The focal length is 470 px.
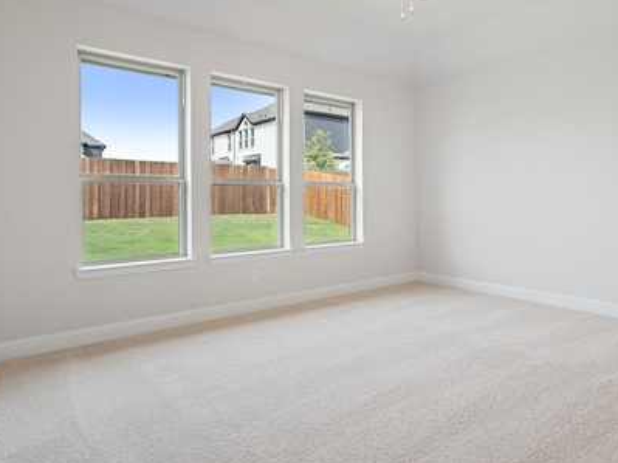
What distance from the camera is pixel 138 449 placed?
2323mm

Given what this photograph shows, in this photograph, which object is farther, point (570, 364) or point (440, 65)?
point (440, 65)

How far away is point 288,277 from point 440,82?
9.97 feet

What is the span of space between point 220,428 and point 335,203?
11.2 ft

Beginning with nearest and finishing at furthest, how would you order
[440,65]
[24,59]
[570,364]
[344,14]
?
[570,364], [24,59], [344,14], [440,65]

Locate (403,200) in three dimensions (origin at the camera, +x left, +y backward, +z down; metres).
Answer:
(-1.24, -5.91, -0.41)

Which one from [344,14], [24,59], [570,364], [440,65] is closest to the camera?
[570,364]

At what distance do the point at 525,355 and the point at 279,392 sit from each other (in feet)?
5.74

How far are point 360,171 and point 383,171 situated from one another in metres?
0.35

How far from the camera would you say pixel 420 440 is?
7.27ft

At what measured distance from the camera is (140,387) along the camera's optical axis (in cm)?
304

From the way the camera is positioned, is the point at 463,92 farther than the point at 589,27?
Yes

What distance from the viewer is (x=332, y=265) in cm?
530

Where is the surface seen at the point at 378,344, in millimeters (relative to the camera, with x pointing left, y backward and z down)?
(-553, -3620, 864)

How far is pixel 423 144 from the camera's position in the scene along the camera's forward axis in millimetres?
5856

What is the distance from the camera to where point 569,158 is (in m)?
4.34

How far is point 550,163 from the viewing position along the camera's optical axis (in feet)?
14.8

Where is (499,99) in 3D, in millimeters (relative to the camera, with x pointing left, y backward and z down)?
(-2154, -4910, -1486)

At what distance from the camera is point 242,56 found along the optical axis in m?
4.50

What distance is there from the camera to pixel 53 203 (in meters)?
3.73

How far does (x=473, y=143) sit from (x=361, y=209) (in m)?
1.55

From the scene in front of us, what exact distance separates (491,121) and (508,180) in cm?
71

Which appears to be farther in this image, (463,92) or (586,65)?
(463,92)
